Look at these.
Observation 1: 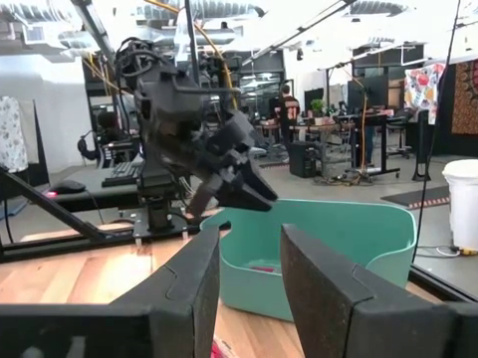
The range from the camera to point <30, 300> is 49.0 cm.
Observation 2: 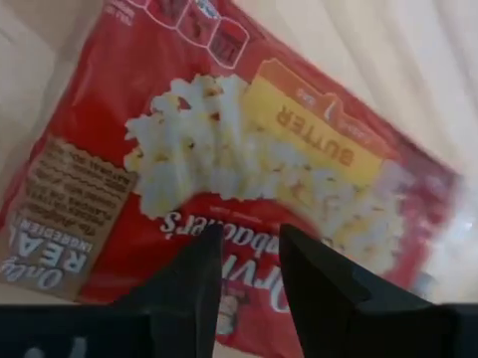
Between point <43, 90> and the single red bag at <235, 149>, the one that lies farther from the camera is the single red bag at <235, 149>.
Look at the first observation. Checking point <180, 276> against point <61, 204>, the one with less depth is point <180, 276>.
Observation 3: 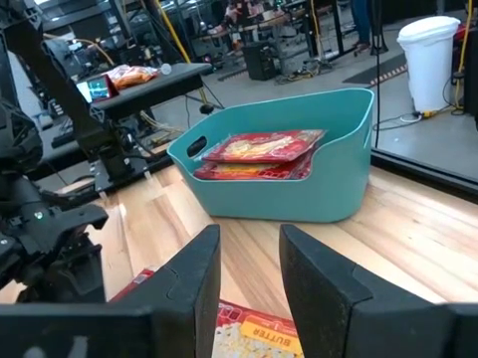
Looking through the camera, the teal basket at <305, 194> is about 38.9 cm away.
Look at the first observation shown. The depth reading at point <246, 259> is 57.5 cm.
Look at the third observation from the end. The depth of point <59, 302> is 48.3 cm.
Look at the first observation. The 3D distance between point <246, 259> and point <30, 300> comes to 35.9 cm.
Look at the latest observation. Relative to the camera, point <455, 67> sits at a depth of 228.9 cm.
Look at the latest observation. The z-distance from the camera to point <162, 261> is 42.7 cm.
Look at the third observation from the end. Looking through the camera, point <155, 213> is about 73.3 cm away.
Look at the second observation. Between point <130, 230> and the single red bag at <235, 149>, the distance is 4.3 cm.
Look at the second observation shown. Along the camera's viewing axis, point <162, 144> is 9.9 cm out.
